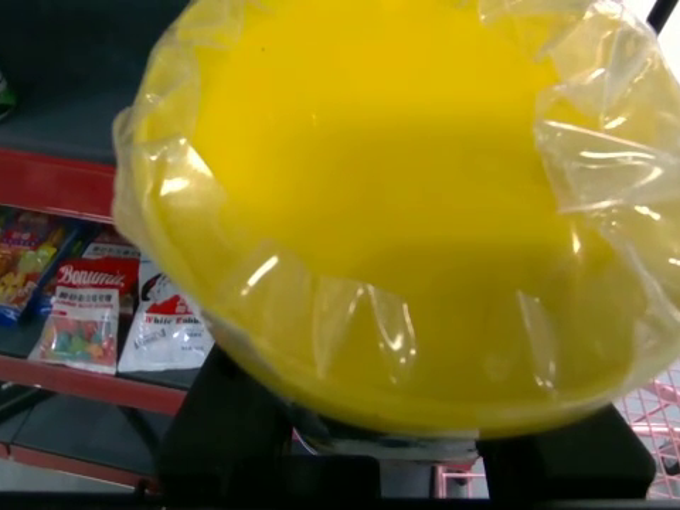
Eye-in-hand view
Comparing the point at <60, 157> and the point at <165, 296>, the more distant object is the point at <165, 296>.
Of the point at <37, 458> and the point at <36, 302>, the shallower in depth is the point at <36, 302>.
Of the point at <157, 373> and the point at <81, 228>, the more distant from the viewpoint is the point at <81, 228>.
